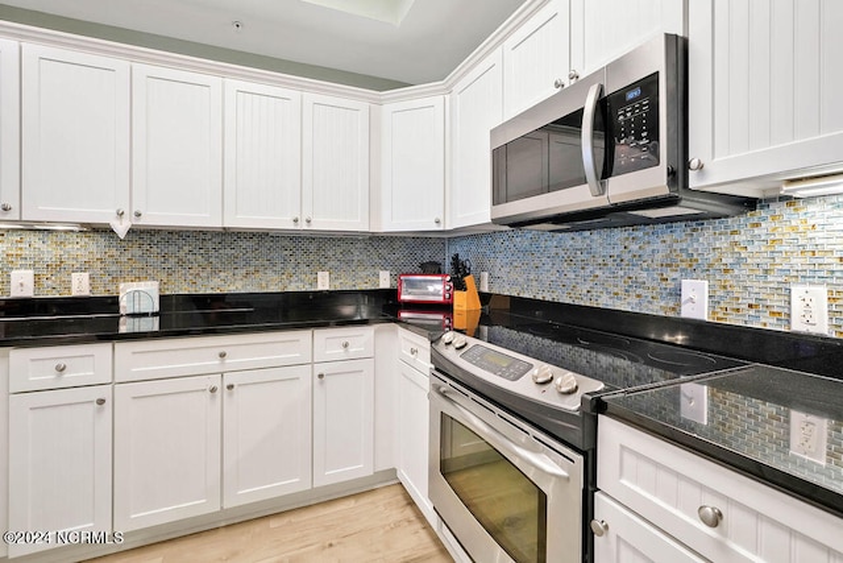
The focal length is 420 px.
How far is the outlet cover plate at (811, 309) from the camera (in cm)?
109.4
